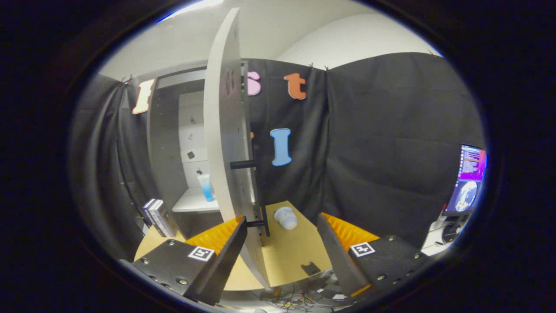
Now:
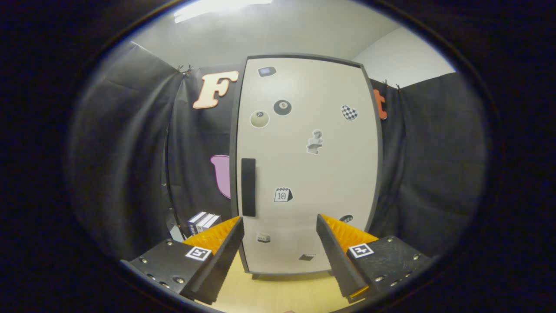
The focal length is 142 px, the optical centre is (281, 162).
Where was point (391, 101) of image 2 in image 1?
[313, 82]
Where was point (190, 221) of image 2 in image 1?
[144, 206]
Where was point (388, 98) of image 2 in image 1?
[310, 79]
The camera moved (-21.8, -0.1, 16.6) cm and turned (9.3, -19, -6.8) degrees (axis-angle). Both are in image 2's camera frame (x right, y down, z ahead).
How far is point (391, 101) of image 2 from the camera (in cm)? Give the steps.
Same point in image 1: (313, 82)
Lens distortion: too large to triangulate
Depth by eye ≈ 80.3 cm
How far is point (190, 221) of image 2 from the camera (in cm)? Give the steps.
Same point in image 1: (144, 206)
Lens distortion: too large to triangulate
Depth by eye ≈ 49.3 cm
